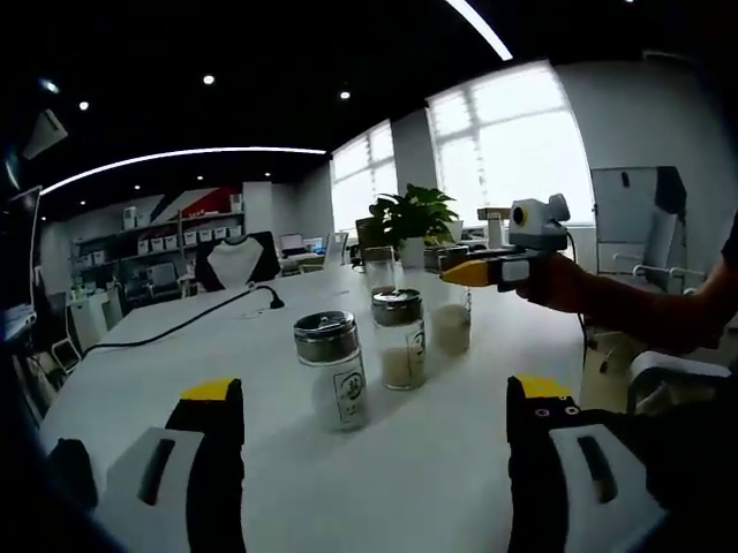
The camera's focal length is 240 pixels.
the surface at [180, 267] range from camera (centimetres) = 345.7
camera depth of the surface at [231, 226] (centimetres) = 421.2
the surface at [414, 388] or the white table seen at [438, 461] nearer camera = white table seen at [438, 461]
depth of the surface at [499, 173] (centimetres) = 207.4
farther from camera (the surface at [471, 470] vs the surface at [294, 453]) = surface at [294, 453]
